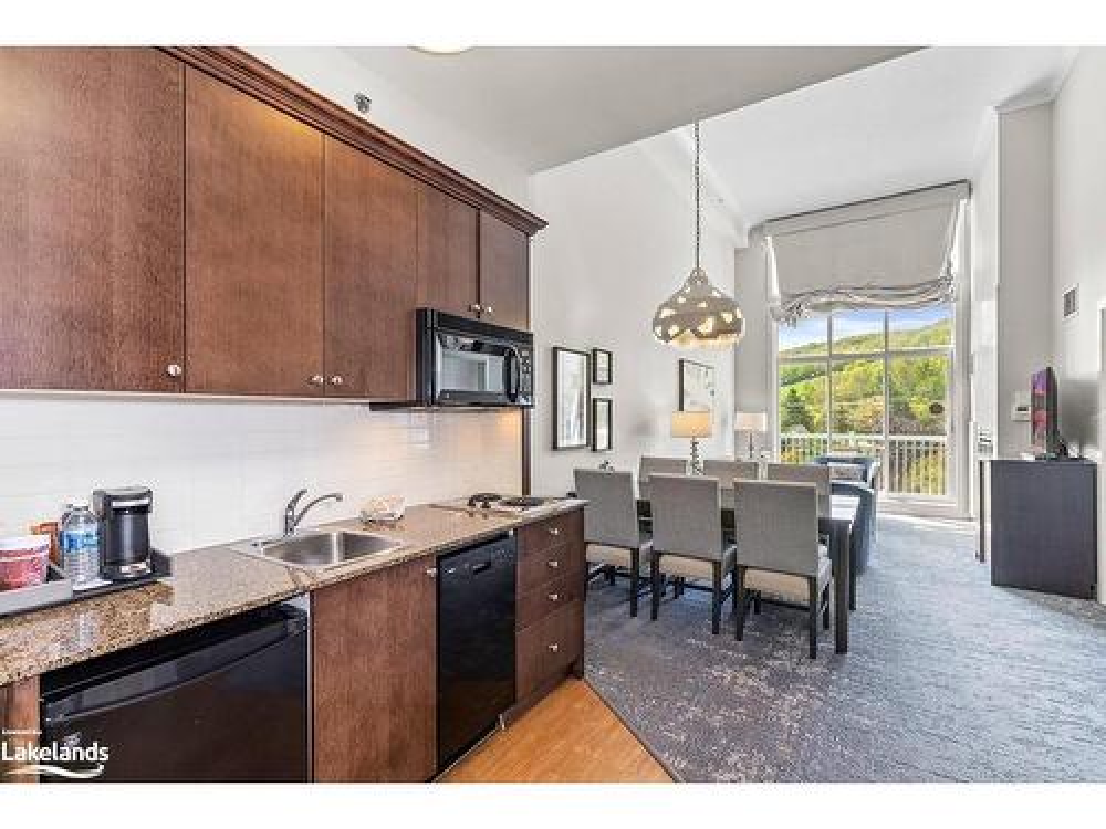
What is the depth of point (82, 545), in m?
1.393
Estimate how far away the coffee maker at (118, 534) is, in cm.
144.1
